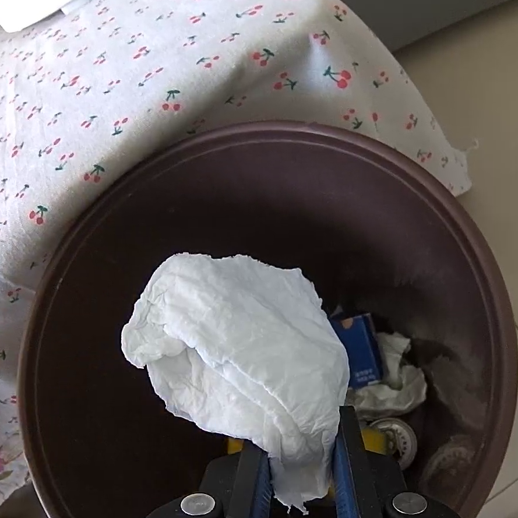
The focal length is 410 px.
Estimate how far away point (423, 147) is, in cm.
32.2
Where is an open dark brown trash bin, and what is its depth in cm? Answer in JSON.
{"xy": [67, 377], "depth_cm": 22.4}
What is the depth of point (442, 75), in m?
0.50
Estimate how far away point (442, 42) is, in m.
0.52
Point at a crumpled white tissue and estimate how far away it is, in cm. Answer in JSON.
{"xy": [236, 342], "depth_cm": 11.3}
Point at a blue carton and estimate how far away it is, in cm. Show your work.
Pixel: (361, 345)
Endpoints: (350, 316), (370, 384)
Apparent size = √((370 - 350)² + (384 - 316)²) = 71 px
Real size ≈ 5.9 cm
Distance = focal length × real size / apparent size = 410 × 5.9 / 71 = 34.1 cm
